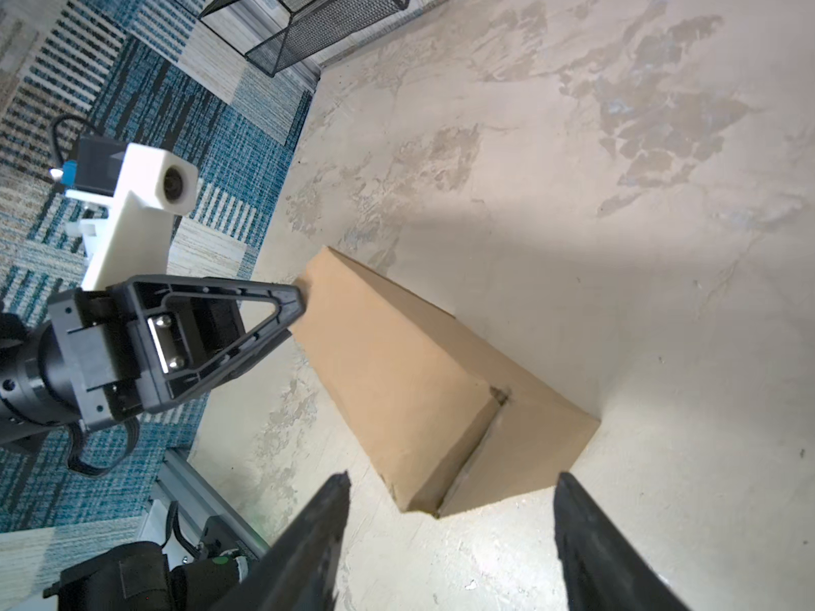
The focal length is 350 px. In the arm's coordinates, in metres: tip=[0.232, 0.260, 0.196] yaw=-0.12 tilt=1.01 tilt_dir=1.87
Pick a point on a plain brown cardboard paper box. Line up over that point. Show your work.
Plain brown cardboard paper box: at (470, 436)
Spot straight below the gripper: (590, 478)
Error right in the image ≈ -0.004 m
Error up in the image ≈ 0.016 m
Image right, in the arm's axes = (cos(yaw), sin(yaw)) = (cos(-0.12), sin(-0.12)) = (0.993, -0.120)
Image up, in the arm's axes = (-sin(yaw), cos(yaw)) = (0.120, 0.993)
Move = error right · image right + error up · image up = -0.004 · (0.993, -0.120) + 0.016 · (0.120, 0.993) = (-0.002, 0.016) m
Goal = tip + move = (0.232, 0.260) + (-0.002, 0.016) = (0.230, 0.276) m
Distance to move = √((-0.002)² + 0.016²) = 0.016 m
Lined up to begin with (within 0.02 m)? 0.016 < 0.02, so yes
